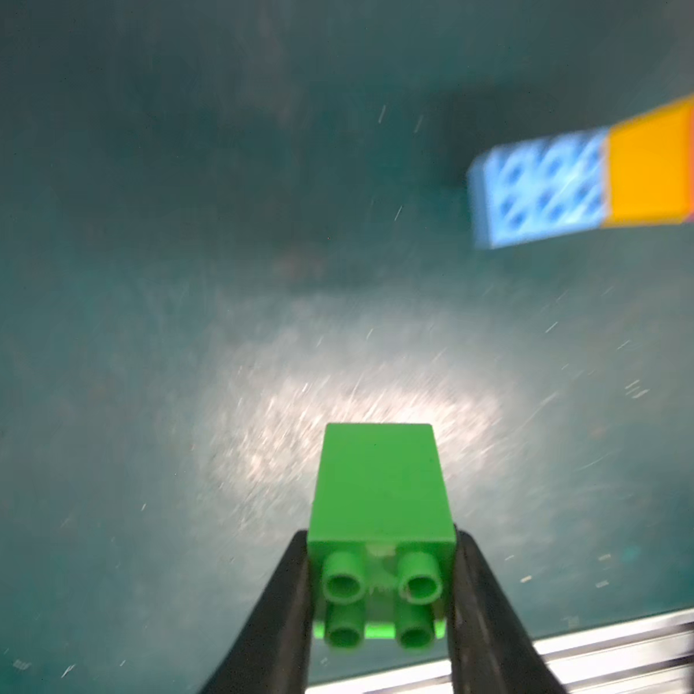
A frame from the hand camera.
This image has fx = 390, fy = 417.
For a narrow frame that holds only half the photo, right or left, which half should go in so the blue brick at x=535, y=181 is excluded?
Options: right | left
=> left
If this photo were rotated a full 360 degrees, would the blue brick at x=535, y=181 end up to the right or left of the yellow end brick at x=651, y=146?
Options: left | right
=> left
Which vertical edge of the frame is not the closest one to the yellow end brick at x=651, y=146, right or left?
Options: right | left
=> left
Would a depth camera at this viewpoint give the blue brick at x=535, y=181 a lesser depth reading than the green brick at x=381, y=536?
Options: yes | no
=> no
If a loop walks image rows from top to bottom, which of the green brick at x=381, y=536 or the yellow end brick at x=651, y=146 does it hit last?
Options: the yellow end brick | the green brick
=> the green brick
